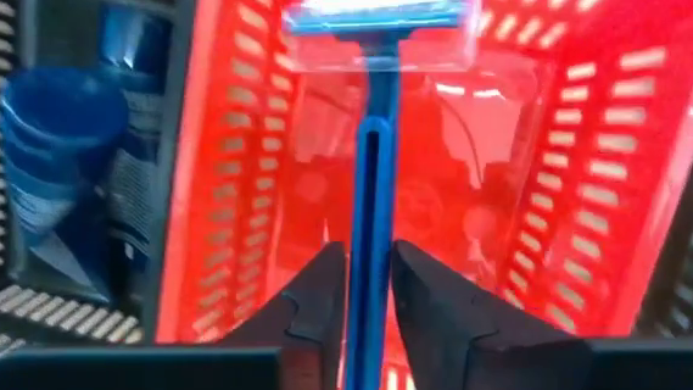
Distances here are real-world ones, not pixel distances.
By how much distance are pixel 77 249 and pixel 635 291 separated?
16.4 cm

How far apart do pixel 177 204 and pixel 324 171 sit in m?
0.062

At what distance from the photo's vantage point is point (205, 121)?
0.101 m

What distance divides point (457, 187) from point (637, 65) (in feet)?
0.209

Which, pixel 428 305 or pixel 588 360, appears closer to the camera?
pixel 588 360

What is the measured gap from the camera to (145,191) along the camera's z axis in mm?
149

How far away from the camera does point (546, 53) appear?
0.132 meters

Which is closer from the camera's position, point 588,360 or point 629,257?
point 588,360

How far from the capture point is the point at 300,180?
6.03 inches

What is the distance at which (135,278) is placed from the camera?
164 millimetres

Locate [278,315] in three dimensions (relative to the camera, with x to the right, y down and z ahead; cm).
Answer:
(-1.1, 2.0, 6.6)

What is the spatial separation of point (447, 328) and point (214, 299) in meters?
0.081

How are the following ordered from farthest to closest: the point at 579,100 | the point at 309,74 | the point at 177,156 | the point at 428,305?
the point at 309,74 → the point at 579,100 → the point at 177,156 → the point at 428,305

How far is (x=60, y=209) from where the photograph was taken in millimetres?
114

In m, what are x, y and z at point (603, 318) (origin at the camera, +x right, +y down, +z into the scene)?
(0.063, 0.030, 0.097)

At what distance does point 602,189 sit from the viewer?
106 millimetres

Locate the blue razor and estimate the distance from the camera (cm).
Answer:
[369, 161], 9.8 cm

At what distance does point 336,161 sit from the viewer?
0.495 feet
